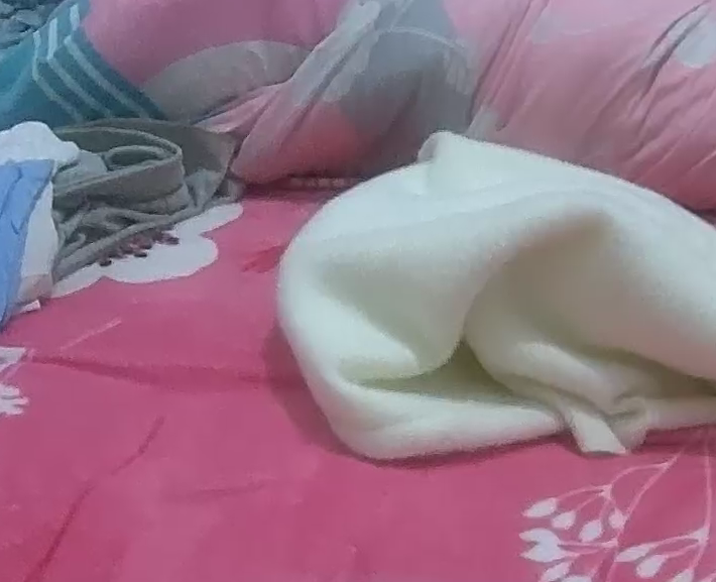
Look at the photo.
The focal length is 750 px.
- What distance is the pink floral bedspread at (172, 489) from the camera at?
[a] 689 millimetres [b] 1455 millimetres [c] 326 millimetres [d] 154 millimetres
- c
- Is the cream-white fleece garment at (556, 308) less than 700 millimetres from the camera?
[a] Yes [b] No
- a
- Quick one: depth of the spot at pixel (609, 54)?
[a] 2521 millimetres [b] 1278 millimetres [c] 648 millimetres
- c
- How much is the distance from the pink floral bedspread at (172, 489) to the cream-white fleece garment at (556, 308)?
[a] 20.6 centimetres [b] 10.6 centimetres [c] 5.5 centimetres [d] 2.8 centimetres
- a
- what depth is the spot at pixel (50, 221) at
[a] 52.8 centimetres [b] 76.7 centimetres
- a
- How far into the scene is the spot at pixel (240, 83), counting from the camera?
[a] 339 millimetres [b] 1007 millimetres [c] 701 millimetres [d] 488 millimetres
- c
